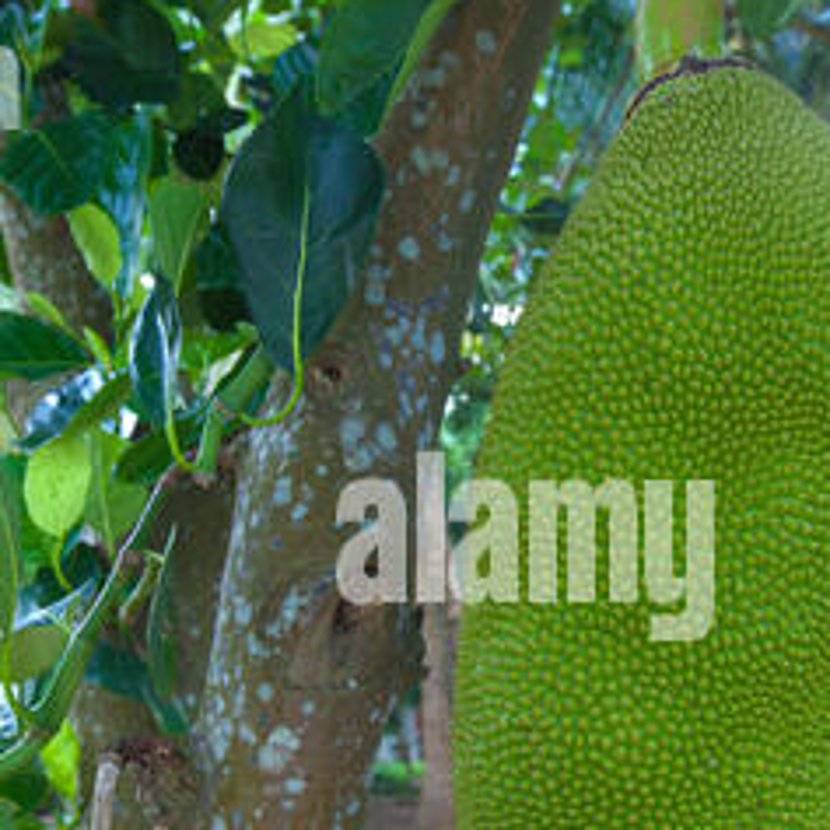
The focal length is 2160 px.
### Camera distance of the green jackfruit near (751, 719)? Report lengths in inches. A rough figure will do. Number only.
37

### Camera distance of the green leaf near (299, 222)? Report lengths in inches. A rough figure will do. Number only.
36

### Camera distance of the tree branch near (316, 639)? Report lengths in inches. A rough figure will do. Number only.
41

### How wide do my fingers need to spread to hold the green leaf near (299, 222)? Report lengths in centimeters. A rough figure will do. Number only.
6

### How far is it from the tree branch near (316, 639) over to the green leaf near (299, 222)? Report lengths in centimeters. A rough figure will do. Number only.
21

